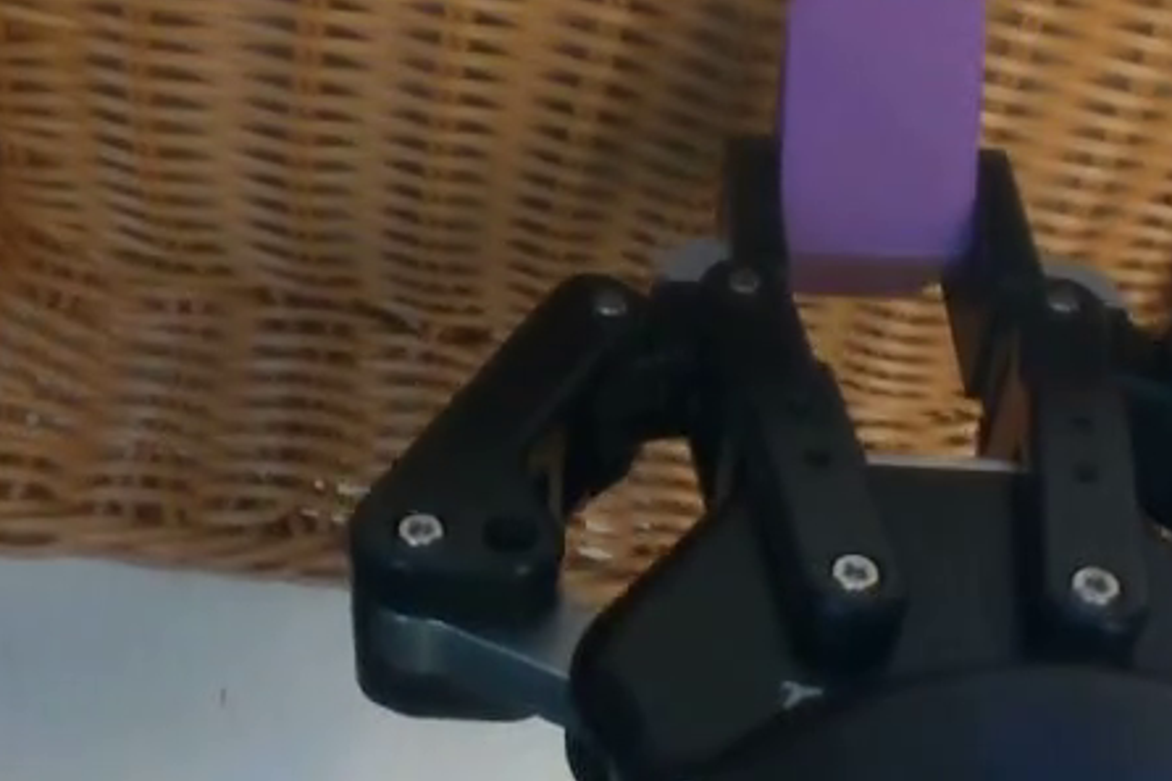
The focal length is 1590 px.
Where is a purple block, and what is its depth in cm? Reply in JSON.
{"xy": [881, 88], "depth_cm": 21.1}
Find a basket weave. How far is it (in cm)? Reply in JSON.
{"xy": [211, 111], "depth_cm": 29.2}
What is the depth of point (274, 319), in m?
0.320
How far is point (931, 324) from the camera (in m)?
0.332
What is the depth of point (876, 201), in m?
0.211
